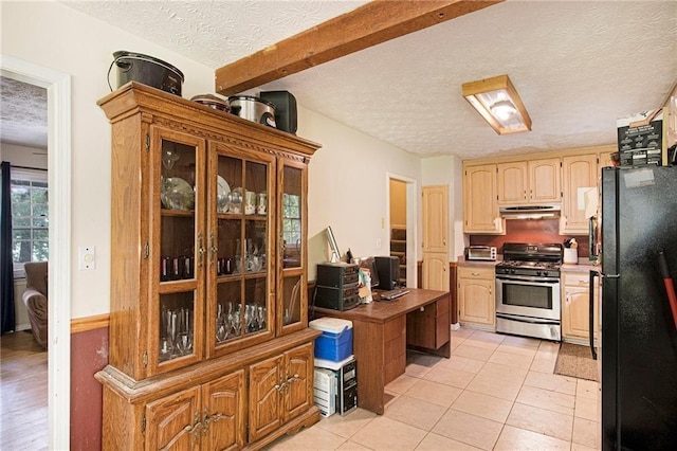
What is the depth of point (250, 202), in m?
2.35
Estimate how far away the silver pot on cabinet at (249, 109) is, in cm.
234.2
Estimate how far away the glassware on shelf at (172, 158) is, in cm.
190.7
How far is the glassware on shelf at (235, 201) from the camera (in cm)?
225.6
